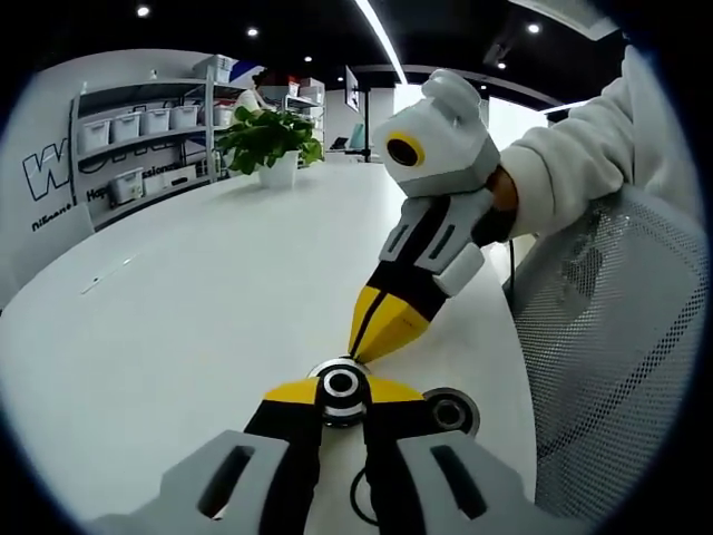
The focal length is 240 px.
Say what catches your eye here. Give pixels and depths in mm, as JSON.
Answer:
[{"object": "small round metal wheel", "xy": [340, 386], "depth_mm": 129}]

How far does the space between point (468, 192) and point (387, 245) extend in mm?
70

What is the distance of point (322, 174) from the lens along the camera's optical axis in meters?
1.061

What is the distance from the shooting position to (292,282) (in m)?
0.250

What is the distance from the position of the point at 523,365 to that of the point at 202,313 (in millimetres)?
296

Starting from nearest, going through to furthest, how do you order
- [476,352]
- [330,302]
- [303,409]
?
[303,409]
[476,352]
[330,302]

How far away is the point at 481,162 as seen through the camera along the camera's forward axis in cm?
11.5

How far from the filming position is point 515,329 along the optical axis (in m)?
0.183

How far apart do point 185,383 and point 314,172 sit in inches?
46.78

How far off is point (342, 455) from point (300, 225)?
0.366 m

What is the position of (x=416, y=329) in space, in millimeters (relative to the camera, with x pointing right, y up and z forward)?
(38, -34, 132)

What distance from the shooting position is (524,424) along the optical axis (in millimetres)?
101

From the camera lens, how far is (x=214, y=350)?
16.0 centimetres

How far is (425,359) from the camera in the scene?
16.2 cm

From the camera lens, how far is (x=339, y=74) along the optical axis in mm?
3936

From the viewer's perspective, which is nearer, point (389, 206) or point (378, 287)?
point (378, 287)

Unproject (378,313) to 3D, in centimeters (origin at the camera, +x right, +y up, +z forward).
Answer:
(1.6, -2.5, 13.9)

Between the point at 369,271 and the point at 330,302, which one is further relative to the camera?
the point at 369,271
